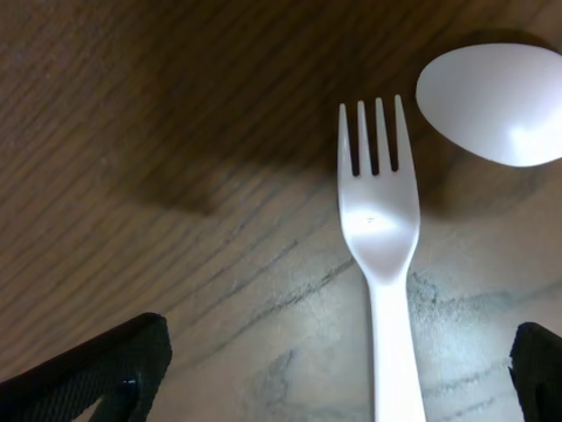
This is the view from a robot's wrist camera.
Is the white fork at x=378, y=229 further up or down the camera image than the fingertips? up
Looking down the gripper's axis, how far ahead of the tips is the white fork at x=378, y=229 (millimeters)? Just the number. 39
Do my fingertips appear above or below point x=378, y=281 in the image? below
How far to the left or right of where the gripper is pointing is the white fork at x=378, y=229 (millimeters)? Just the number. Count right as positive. 13
